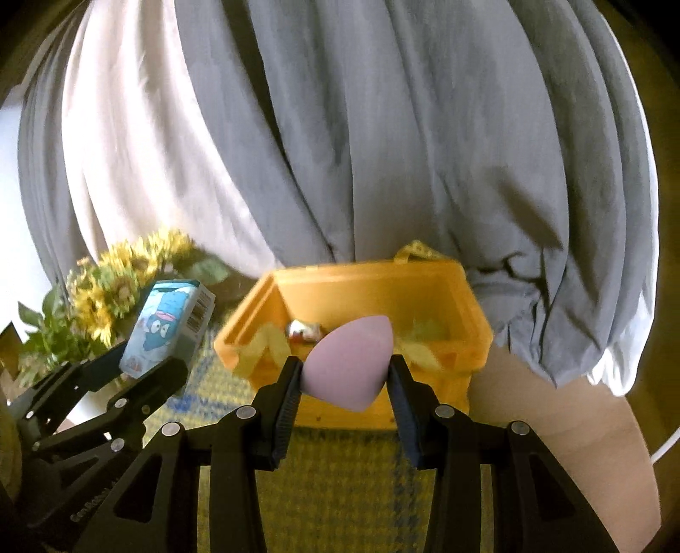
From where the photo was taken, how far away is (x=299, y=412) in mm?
317

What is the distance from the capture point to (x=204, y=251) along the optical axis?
0.451 metres

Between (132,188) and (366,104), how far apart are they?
471 mm

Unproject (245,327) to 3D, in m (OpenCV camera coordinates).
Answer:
(-0.122, 0.042, 0.308)

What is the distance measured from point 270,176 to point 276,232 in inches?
3.80

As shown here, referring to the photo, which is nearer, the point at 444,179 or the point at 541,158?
the point at 541,158

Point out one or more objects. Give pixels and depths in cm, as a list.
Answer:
- yellow box (468,306): 26.8 cm
- pink egg-shaped sponge (349,365): 11.3 cm
- yellow-and-blue checked mat (332,489): 23.4 cm

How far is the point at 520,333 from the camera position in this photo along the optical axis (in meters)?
0.369

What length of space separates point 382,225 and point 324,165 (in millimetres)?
121

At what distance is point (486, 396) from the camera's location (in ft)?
1.025

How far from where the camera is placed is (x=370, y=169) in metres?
0.317

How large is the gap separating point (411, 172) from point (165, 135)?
0.431 metres

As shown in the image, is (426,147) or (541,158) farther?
(426,147)

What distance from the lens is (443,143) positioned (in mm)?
325

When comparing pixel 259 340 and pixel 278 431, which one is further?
pixel 259 340

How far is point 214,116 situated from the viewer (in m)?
0.305

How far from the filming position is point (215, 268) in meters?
0.438

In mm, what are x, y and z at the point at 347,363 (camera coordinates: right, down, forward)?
(1, 31, 113)
